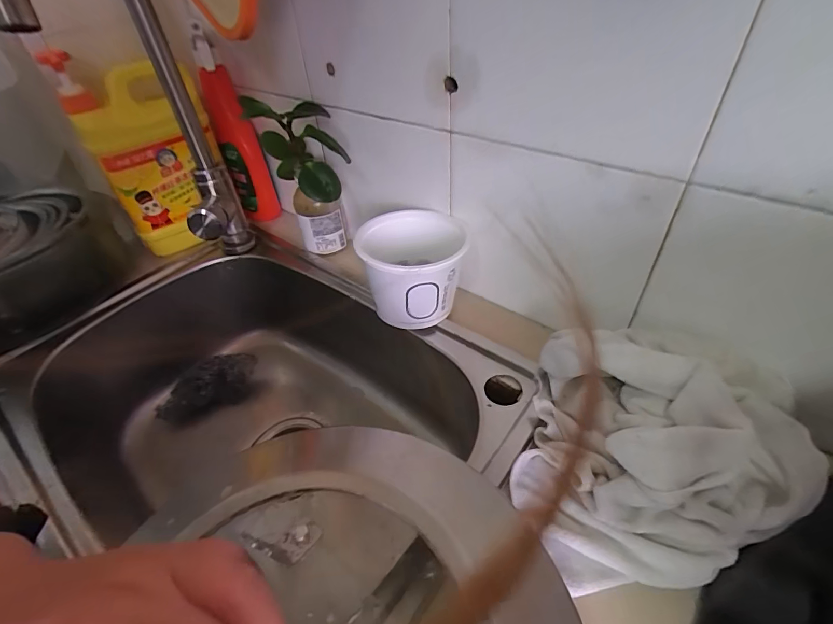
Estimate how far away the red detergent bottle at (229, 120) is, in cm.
55.0
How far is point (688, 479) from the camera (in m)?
0.268
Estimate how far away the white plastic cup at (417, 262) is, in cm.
42.6
